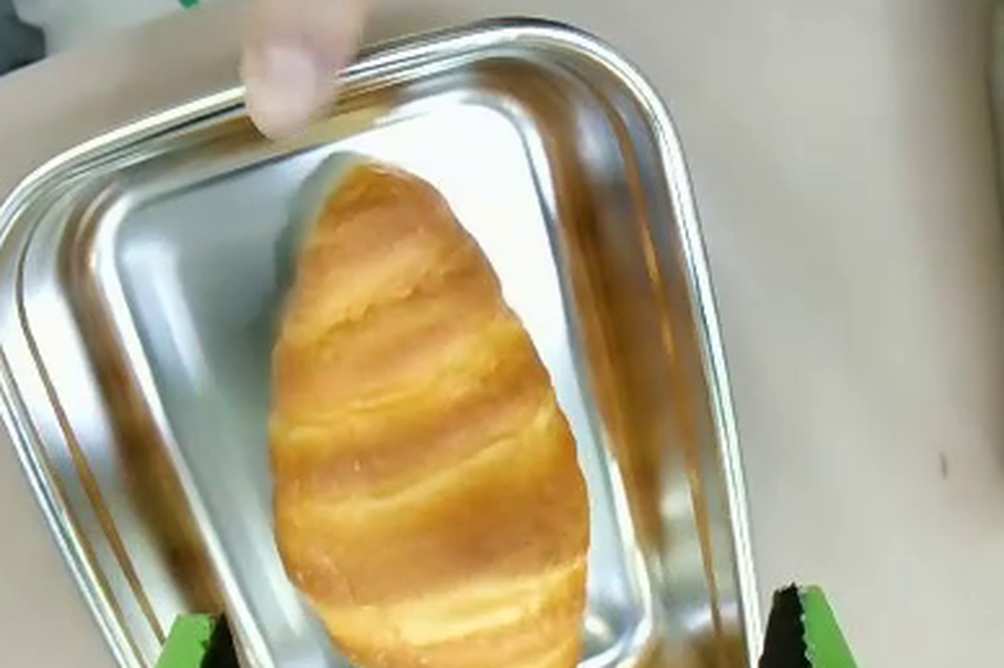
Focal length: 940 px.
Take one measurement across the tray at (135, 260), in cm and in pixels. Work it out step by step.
Actual span ~ 12.8 cm
Edges: (74, 570), (726, 383)
Span in the image = sqrt((726 - 74)**2 + (570 - 383)**2) = 678 px
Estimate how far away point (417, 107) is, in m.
0.199
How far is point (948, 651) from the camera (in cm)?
27.8
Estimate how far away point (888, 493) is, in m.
0.252
